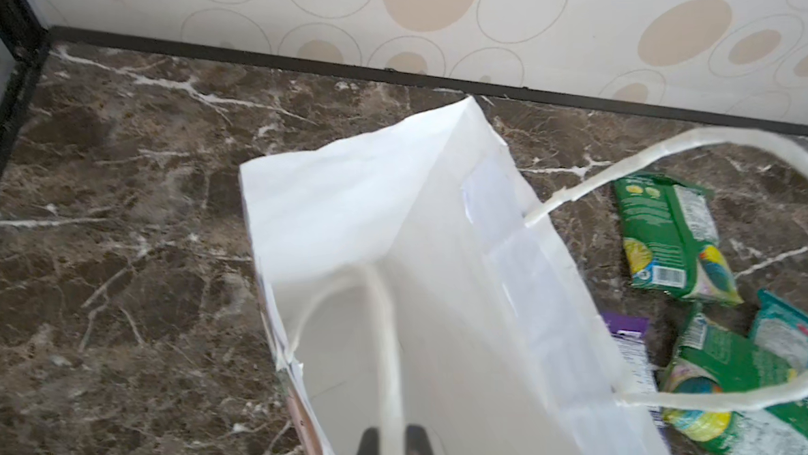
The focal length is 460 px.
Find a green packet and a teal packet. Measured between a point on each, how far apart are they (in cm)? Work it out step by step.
Green packet: at (668, 228), depth ~ 51.9 cm
Teal packet: at (787, 333), depth ~ 49.5 cm
Gap across the image ~ 15.5 cm
Depth gap = 51.9 - 49.5 = 2.4 cm
Straight-line distance = sqrt(gap across the image**2 + depth gap**2) = sqrt(15.5**2 + 2.4**2) = 15.7 cm
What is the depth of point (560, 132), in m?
0.588
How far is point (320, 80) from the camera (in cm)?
53.9
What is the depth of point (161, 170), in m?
0.450
